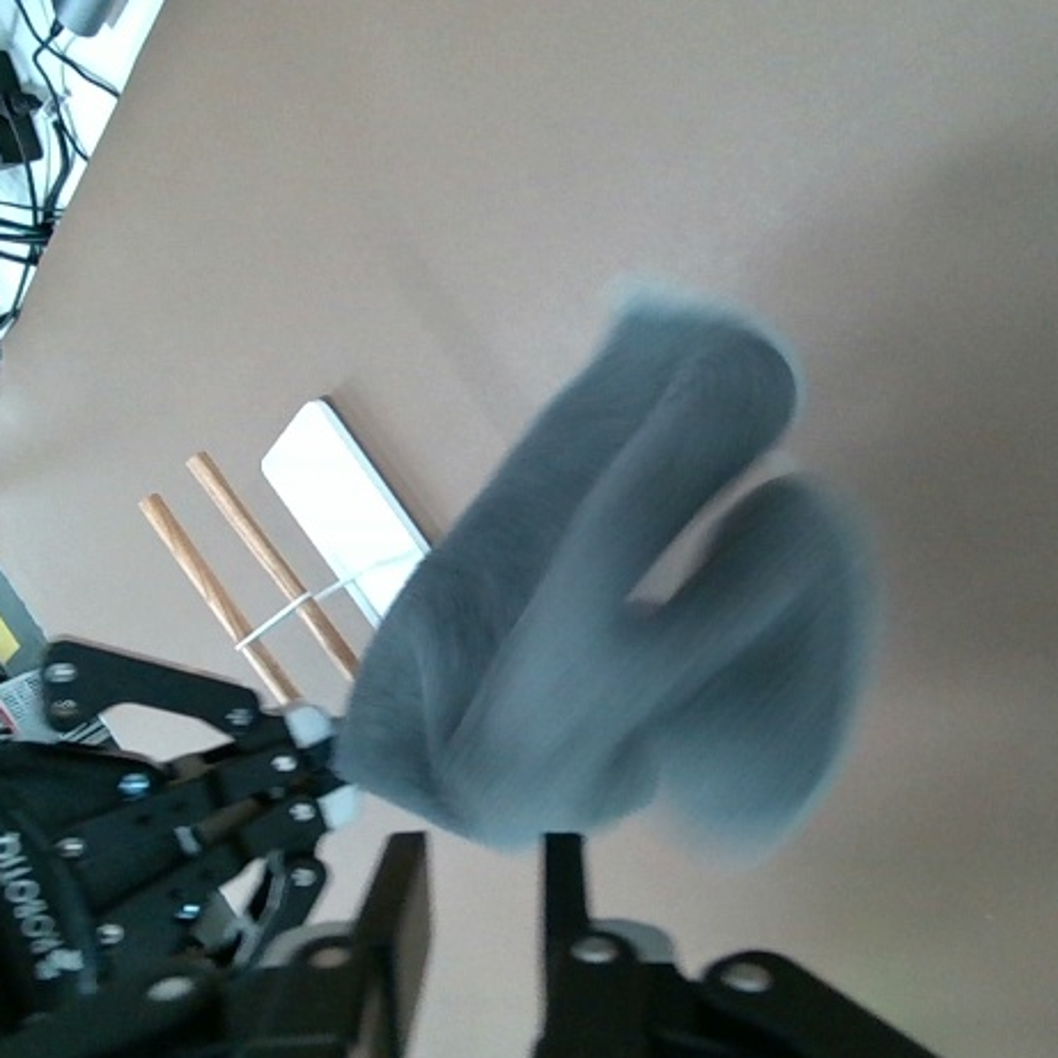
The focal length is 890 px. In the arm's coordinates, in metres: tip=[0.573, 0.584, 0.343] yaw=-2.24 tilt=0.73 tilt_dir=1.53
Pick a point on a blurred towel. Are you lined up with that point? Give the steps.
Blurred towel: pixel (609, 623)
Where the gripper would land if lowered straight down: (596, 757)
Offset right in the picture ≈ -0.005 m
Offset up in the picture ≈ 0.027 m
Picture right, in the arm's axes = (cos(yaw), sin(yaw)) = (cos(-2.24), sin(-2.24)) = (-0.620, -0.784)
Picture up, in the arm's axes = (-sin(yaw), cos(yaw)) = (0.784, -0.620)
Move = offset right × picture right + offset up × picture up = -0.005 × (-0.620, -0.784) + 0.027 × (0.784, -0.620) = (0.024, -0.013) m
Goal = tip + move = (0.573, 0.584) + (0.024, -0.013) = (0.597, 0.571) m
Length of the move = √(0.024² + (-0.013)²) = 0.027 m
Lined up (within 0.02 m)? 0.027 ≥ 0.02, so no
